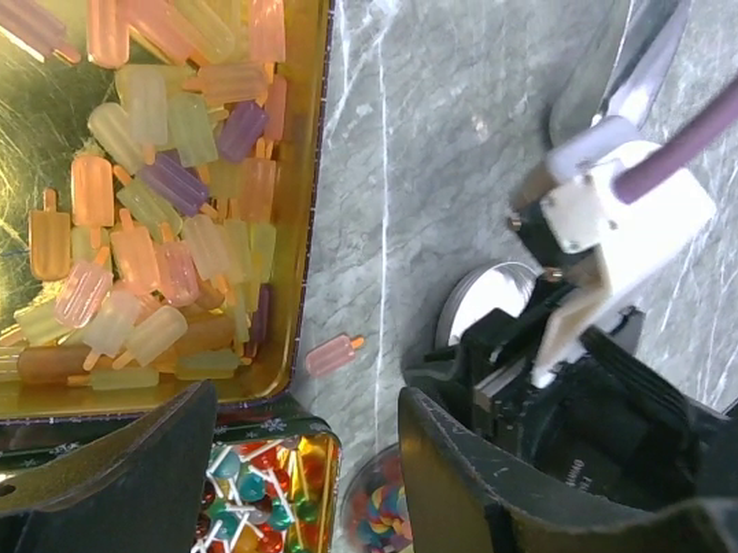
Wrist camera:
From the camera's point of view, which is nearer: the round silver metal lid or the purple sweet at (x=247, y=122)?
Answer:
purple sweet
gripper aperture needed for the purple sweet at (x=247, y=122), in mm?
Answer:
14
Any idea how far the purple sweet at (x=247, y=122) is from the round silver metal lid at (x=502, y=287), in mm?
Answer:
190
